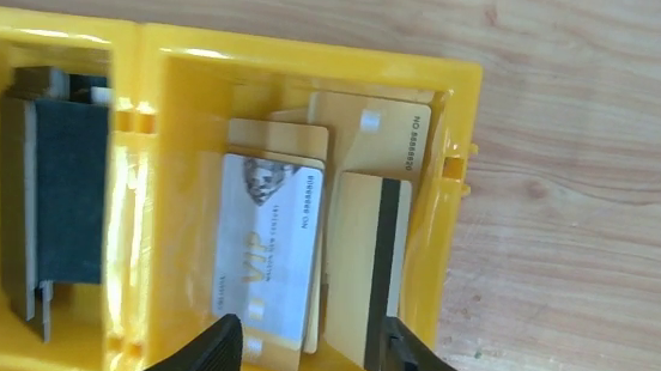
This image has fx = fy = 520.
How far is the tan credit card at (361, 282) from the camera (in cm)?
26.4
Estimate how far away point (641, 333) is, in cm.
25.7
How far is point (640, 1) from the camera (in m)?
0.23
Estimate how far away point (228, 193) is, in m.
0.26
